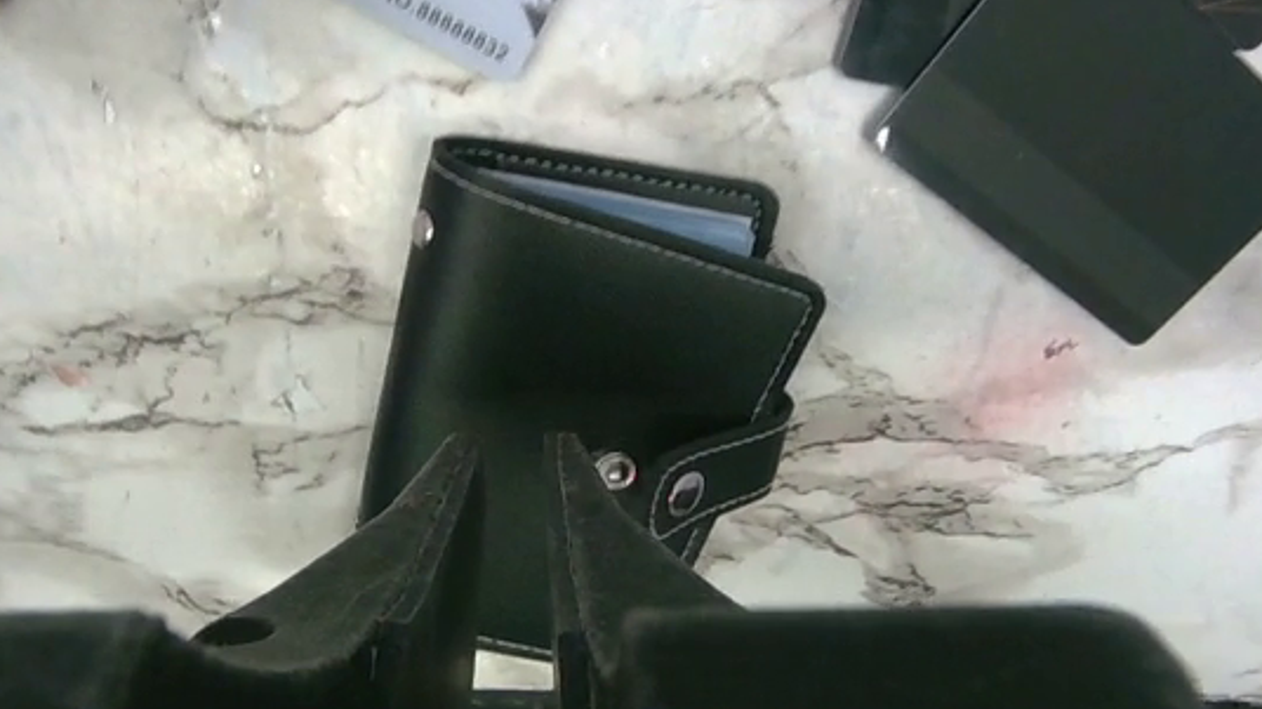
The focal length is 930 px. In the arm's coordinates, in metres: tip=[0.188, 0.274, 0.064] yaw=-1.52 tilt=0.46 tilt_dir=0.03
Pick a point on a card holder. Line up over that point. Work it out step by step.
Card holder: pixel (582, 295)
Spot straight below the gripper: (516, 363)
Gap right in the image: about 0.013 m
Gap up in the image: about 0.014 m
Image right, in the arm's axes = (cos(yaw), sin(yaw)) = (cos(-1.52), sin(-1.52)) = (0.051, -0.999)
Image up, in the arm's axes = (-sin(yaw), cos(yaw)) = (0.999, 0.051)
Move = gap right * image right + gap up * image up = 0.013 * (0.051, -0.999) + 0.014 * (0.999, 0.051) = (0.015, -0.012) m
New position = tip + move = (0.188, 0.274) + (0.015, -0.012) = (0.203, 0.262) m
Distance to move = sqrt(0.015^2 + (-0.012)^2) = 0.019 m
Lined up to begin with (within 0.02 m)? 0.019 < 0.02, so yes
